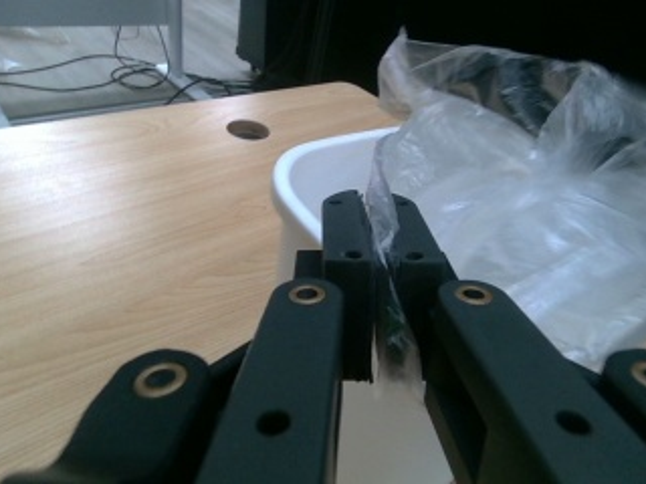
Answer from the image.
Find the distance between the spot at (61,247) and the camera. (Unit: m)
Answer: Roughly 0.32 metres from the viewpoint.
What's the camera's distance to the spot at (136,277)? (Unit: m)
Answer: Estimated at 0.31 metres.
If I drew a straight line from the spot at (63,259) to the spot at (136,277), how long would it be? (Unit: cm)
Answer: Somewhere around 5 centimetres.
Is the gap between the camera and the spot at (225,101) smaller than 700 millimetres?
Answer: Yes
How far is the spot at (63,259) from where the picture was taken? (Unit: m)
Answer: 0.31 metres or so.
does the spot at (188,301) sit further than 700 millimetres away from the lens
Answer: No
